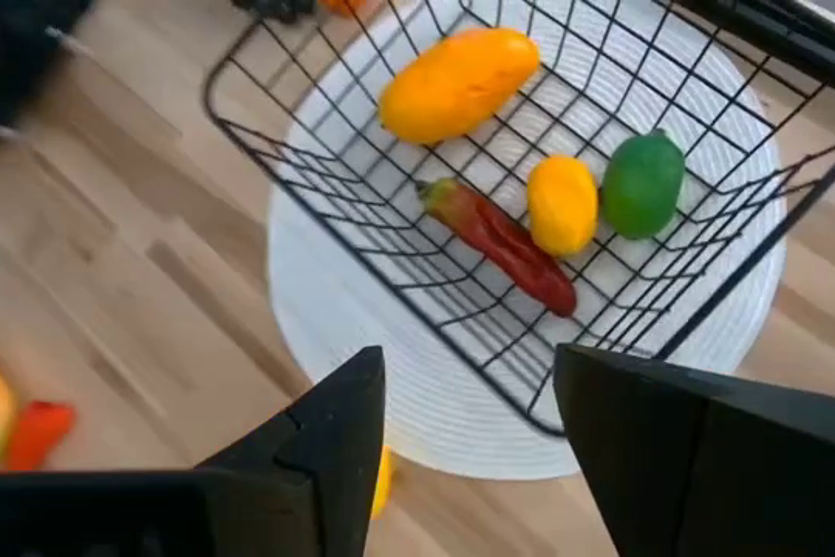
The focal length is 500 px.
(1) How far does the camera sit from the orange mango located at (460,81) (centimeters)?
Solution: about 33.3 centimeters
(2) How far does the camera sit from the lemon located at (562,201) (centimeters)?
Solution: about 31.5 centimeters
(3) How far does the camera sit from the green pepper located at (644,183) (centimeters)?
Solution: about 30.6 centimeters
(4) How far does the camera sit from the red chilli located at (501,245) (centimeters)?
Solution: about 33.4 centimeters
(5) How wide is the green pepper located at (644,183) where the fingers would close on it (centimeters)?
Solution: about 4.6 centimeters
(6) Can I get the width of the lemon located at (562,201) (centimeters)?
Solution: about 4.3 centimeters
